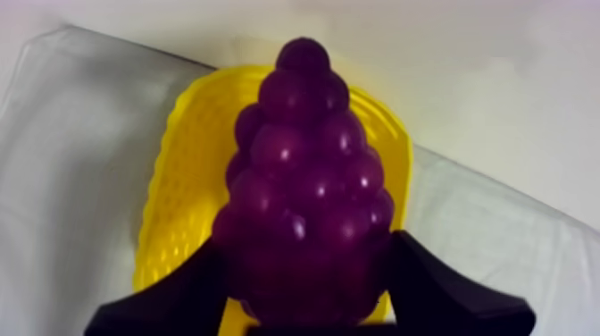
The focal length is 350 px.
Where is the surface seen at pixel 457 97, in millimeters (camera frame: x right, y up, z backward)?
(146, 68, -292)

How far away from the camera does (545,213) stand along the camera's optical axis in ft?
1.353

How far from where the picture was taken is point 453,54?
0.804 feet

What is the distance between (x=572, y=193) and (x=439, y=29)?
1.071 ft

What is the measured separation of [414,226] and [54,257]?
414 mm

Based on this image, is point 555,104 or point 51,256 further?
point 51,256

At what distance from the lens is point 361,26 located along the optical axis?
25.4 cm

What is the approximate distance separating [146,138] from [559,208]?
1.864 feet

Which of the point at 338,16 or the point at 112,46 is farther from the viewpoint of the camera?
the point at 112,46

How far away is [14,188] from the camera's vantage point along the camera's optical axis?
309mm

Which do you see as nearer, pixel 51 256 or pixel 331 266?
pixel 331 266

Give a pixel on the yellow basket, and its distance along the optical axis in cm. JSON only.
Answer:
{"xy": [183, 197], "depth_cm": 25.7}

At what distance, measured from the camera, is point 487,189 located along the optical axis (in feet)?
1.318

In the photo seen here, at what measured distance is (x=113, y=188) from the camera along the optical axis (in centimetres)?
33.2

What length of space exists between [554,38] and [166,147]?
294mm

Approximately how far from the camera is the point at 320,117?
0.376 ft

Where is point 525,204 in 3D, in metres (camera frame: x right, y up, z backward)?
(0.317, -0.047, -0.408)

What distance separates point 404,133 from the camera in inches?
10.52
